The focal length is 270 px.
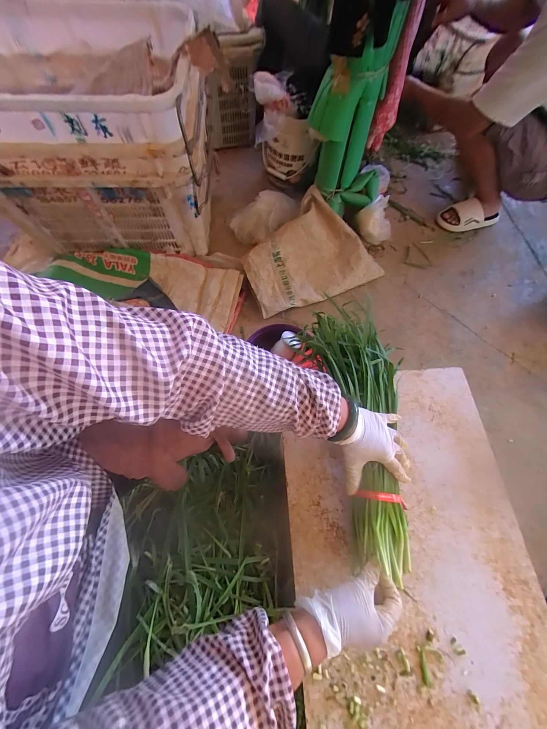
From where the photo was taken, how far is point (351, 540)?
47.2cm

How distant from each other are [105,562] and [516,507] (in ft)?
3.43

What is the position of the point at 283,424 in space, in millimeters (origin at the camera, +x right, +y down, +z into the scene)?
(14, 82, 373)

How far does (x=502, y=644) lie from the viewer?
0.42 meters

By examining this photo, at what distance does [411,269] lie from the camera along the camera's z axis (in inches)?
45.54

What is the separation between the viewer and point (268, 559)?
0.51m

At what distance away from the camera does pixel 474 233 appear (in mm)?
1257

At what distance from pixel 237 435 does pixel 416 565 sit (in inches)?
14.83

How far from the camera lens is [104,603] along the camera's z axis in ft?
1.22

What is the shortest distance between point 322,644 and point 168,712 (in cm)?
16.7

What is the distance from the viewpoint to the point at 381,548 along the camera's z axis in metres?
0.40

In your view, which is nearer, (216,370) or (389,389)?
(216,370)

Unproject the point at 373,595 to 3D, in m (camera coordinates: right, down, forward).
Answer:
(0.132, 0.306, 0.360)

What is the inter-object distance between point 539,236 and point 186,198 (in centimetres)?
156.4

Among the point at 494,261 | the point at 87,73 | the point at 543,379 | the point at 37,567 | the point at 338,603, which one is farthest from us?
the point at 494,261

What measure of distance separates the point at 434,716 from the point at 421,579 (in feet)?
0.53

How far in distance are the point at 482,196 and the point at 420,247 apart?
1.190 feet

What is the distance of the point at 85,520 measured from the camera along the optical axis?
0.818ft

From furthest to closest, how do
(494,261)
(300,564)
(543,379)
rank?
(494,261) → (543,379) → (300,564)

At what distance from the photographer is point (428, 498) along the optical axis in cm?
50.0

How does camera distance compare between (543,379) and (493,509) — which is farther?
(543,379)

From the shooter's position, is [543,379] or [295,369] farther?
[543,379]

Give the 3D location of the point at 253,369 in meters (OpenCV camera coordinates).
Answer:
(-0.024, 0.006, 0.318)
